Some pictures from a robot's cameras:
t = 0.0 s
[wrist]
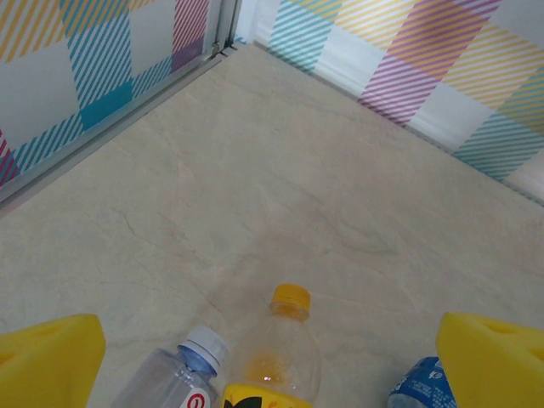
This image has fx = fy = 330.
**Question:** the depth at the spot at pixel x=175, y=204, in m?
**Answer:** Around 0.327 metres.

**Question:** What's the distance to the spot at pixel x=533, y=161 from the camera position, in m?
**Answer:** 0.487 metres, roughly.

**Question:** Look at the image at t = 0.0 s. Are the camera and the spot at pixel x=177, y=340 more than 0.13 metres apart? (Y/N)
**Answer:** Y

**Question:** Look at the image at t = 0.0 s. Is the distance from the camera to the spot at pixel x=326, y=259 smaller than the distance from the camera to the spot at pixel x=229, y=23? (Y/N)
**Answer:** Y

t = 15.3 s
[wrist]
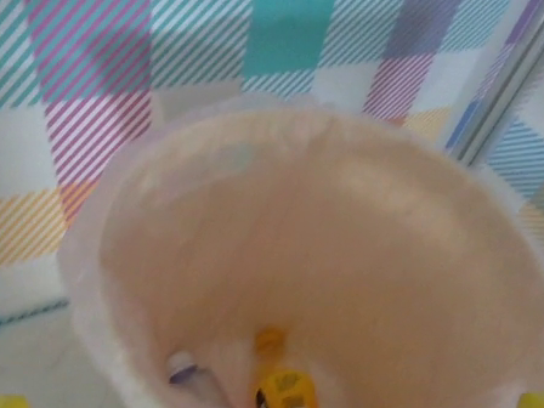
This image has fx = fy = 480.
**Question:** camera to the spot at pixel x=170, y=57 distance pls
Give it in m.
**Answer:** Approximately 0.404 metres.

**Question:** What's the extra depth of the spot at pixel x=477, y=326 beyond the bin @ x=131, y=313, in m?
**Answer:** The spot at pixel x=477, y=326 sits 0.092 metres further back.

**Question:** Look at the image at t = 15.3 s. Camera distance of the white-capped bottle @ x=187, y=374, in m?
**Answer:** 0.464 metres or so.

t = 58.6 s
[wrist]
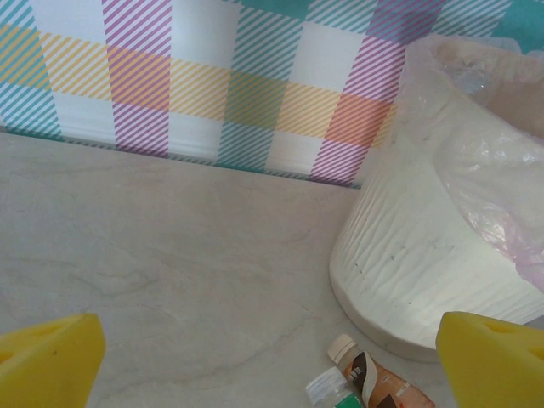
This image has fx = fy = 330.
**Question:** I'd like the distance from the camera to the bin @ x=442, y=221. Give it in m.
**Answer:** 0.274 metres.

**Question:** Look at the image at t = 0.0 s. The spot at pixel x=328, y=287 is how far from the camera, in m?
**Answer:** The camera is 0.320 metres from the spot at pixel x=328, y=287.

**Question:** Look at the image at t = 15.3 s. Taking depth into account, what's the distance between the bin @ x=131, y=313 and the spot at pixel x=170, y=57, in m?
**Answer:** It comes to 0.244 metres.

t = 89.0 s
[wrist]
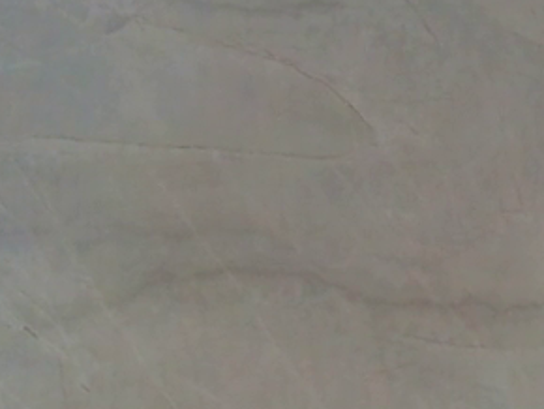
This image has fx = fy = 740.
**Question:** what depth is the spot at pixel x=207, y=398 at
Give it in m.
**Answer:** 0.231 metres or so.

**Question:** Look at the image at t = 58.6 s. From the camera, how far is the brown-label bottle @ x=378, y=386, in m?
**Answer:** The brown-label bottle @ x=378, y=386 sits about 0.336 metres away.

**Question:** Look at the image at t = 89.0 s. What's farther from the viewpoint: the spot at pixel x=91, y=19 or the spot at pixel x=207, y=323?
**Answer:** The spot at pixel x=91, y=19 is farther.

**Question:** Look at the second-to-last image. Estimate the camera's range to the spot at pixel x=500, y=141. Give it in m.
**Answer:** Roughly 0.219 metres from the viewpoint.

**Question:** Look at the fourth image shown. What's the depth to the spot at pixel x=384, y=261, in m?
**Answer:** 0.259 metres or so.

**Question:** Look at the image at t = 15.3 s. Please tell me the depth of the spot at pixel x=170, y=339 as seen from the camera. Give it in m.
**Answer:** Somewhere near 0.447 metres.

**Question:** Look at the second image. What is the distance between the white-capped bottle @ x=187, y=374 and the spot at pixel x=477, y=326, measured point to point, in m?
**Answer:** Close to 0.279 metres.

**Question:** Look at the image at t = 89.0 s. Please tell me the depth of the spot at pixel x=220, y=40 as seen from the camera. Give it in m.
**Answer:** Around 0.283 metres.

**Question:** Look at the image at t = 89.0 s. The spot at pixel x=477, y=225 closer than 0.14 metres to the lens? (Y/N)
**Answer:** N

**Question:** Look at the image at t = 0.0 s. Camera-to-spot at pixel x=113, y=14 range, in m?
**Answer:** Roughly 0.348 metres from the viewpoint.

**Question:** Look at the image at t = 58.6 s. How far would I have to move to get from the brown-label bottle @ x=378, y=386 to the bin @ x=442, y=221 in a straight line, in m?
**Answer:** It comes to 0.185 metres.

